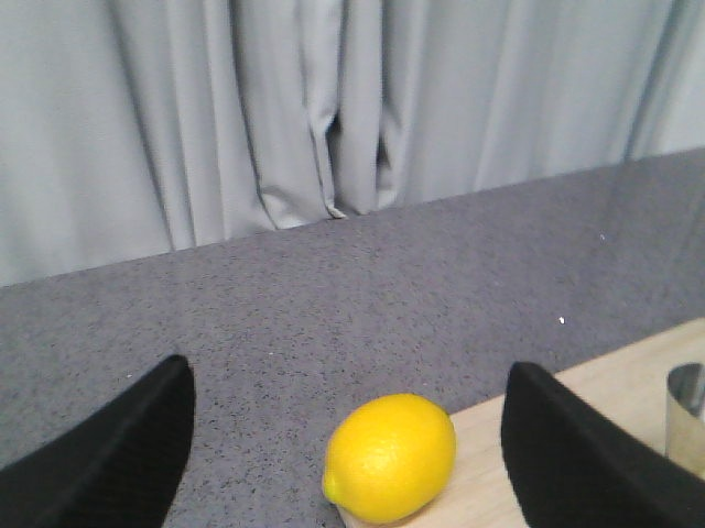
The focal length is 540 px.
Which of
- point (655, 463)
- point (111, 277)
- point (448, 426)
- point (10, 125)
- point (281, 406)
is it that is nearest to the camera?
point (655, 463)

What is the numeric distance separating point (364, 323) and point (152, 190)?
0.263 m

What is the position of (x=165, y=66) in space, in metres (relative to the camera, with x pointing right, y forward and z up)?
(-0.177, 0.516, 0.166)

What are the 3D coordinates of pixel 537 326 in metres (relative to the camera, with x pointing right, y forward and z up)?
(0.174, 0.517, -0.080)

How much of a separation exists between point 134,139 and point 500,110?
1.447 ft

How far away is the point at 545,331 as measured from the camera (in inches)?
20.13

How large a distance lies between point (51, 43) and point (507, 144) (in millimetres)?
541

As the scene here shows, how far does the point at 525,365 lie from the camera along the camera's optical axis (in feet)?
0.370

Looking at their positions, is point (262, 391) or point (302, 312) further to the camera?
point (302, 312)

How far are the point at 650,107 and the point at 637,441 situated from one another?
2.903 ft

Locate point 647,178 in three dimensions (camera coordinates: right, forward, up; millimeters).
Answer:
(431, 805, 93)

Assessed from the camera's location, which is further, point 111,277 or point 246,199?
point 246,199

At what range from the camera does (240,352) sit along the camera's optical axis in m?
0.479

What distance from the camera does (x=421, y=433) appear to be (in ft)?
1.035

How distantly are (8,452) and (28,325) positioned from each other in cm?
14.5

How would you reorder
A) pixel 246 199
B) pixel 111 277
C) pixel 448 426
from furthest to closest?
pixel 246 199
pixel 111 277
pixel 448 426

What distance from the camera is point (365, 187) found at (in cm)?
67.0

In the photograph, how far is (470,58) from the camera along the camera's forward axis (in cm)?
67.4

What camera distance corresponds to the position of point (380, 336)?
501mm

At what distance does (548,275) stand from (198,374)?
372mm

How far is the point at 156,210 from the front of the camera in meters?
0.586

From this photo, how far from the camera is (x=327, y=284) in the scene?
565 mm

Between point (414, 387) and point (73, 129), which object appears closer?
point (414, 387)
